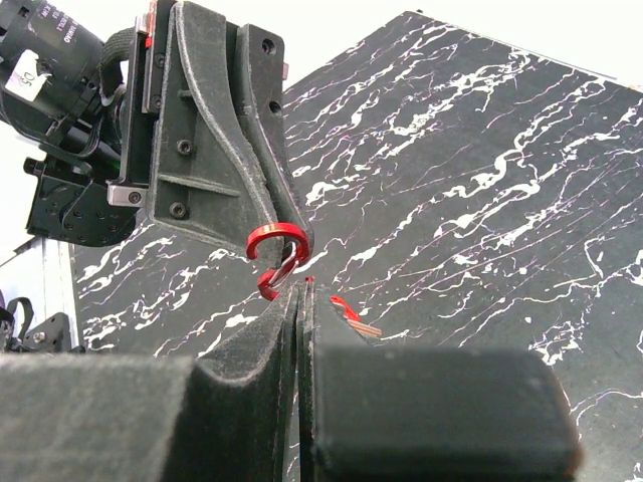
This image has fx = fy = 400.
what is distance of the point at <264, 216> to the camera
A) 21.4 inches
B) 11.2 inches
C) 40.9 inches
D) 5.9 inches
D

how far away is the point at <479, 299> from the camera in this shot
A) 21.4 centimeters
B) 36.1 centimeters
B

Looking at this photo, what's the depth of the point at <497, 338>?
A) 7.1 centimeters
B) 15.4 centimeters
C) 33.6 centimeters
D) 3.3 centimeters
C

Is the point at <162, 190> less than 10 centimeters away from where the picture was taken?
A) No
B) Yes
A

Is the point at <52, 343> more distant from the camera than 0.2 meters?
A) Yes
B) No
A

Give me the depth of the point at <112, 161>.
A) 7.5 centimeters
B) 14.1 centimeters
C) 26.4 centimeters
C

